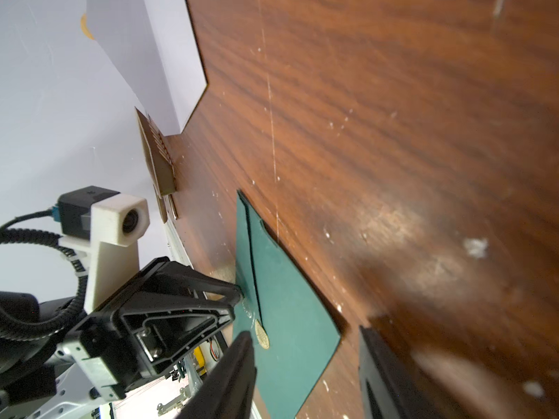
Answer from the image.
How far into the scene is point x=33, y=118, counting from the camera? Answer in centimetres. Around 40.3 cm.
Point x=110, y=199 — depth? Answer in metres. Around 0.189 m.
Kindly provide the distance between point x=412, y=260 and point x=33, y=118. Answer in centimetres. Around 56.7 cm.
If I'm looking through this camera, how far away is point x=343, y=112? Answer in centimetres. Around 7.8 cm.
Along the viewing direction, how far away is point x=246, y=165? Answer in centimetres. Around 14.8 cm.
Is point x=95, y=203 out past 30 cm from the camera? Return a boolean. False
